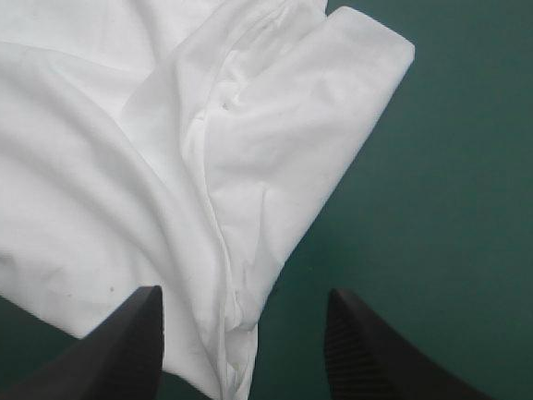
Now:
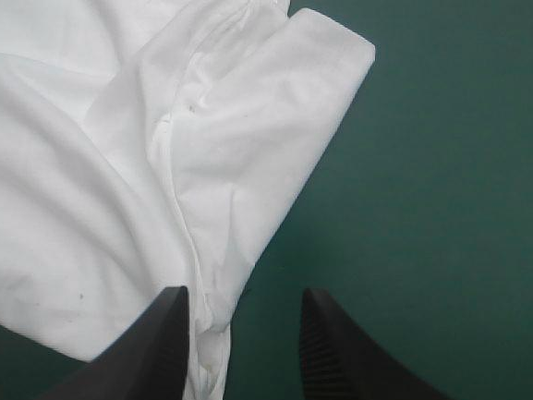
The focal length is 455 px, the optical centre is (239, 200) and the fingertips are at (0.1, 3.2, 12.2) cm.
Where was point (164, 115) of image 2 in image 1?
[199, 112]
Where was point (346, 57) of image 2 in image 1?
[384, 57]
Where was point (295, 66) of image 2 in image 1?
[331, 66]
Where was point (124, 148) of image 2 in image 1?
[158, 144]
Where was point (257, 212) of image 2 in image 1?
[288, 211]
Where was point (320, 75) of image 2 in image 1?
[356, 74]
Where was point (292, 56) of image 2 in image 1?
[329, 55]
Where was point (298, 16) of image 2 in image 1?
[336, 14]
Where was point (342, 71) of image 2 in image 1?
[379, 70]
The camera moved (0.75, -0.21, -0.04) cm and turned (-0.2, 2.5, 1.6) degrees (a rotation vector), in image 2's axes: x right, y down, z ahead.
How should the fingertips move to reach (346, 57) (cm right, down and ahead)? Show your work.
Match in image 1: (384, 57)
Lens distortion: small, but the shift is too small to rely on once the turn is undone
Depth by eye ≈ 27.9 cm
Right of the camera = (x - centre x) * depth / focal length = (346 - 239) * 27.9 / 455 = 6.6 cm
Down from the camera = (y - centre y) * depth / focal length = (57 - 200) * 27.9 / 455 = -8.8 cm
Offset = (right, down, depth) - fingertips = (6.6, -8.8, 27.9) - (0.1, 3.2, 12.2) = (6.5, -12.0, 15.7) cm
Between the fingers? no
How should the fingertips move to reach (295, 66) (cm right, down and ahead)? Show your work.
Match in image 1: (331, 66)
Lens distortion: small
Without the rotation = (331, 66) rotated by (0.2, -2.5, -1.6) degrees = (307, 63)
Parallax in x = 307 - 295 = 12 px
Pixels from centre = 307 - 239 = 68 px
Depth = (focal length * move right - pixels from centre * move ahead) / parallax = (455 * 0.75 - 68 * (-0.04)) / 12 = (341.25 - (-2.72)) / 12 = 343.97 / 12 = 28.7 cm
Right of the camera = (x - centre x) * depth / focal length = (295 - 239) * 28.7 / 455 = 3.5 cm
Down from the camera = (y - centre y) * depth / focal length = (66 - 200) * 28.7 / 455 = -8.5 cm
Offset = (right, down, depth) - fingertips = (3.5, -8.5, 28.7) - (0.1, 3.2, 12.2) = (3.4, -11.7, 16.5) cm
Between the fingers? no
